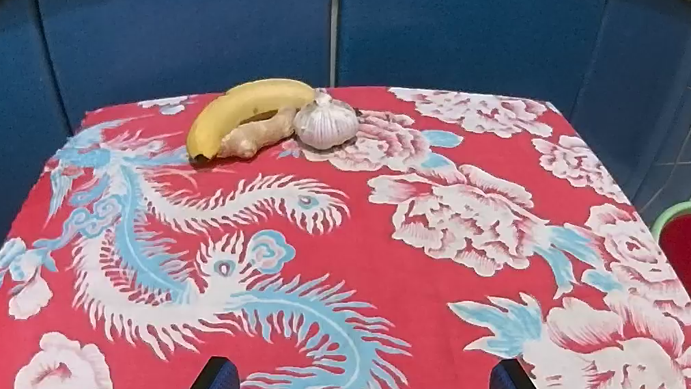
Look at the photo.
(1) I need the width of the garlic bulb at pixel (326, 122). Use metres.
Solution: 0.052
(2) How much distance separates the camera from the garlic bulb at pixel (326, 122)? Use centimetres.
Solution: 33.6
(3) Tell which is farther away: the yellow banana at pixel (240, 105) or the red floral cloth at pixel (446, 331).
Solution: yellow banana
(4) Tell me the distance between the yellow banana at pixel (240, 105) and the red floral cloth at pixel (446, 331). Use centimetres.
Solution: 27.0
